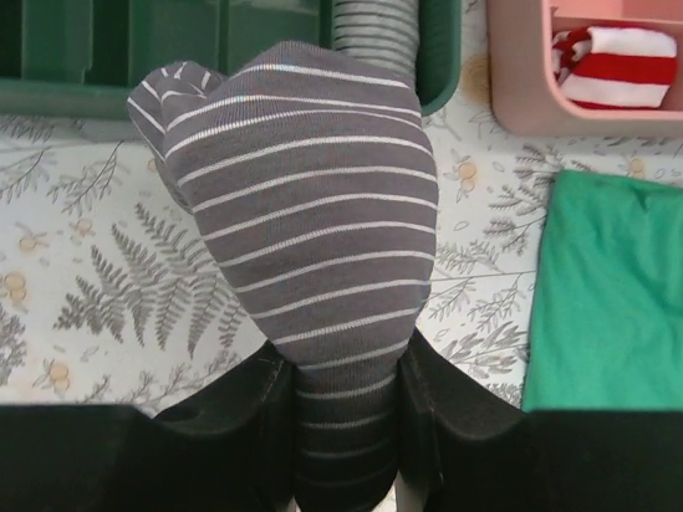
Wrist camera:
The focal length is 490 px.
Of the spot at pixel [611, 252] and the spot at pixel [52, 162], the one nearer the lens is the spot at pixel [52, 162].
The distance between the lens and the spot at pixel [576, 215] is 33.8 cm.
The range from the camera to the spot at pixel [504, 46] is 31.5 cm.
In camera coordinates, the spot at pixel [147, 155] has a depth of 30.6 cm.
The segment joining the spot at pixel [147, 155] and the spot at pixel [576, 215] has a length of 29.0 cm.
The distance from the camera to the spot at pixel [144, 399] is 30.7 cm.
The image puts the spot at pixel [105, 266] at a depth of 30.3 cm.
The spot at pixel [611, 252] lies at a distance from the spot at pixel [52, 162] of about 37.4 cm.
